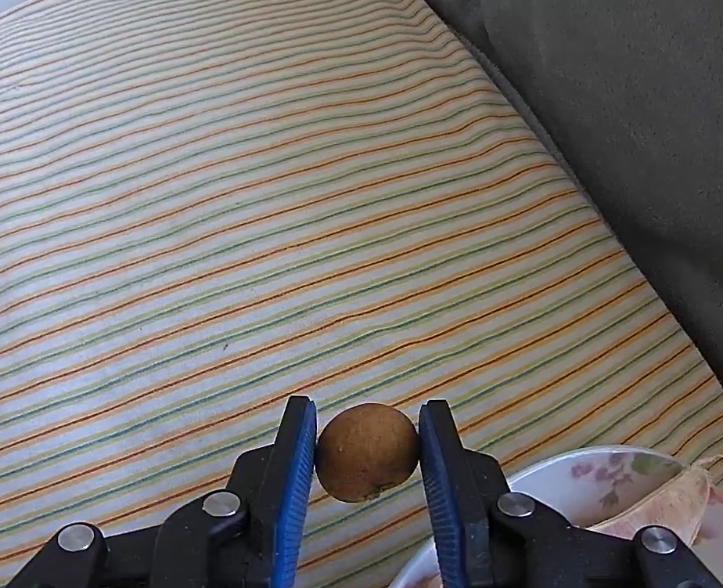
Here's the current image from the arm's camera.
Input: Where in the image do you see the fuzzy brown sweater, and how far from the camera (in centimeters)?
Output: I don't see a fuzzy brown sweater.
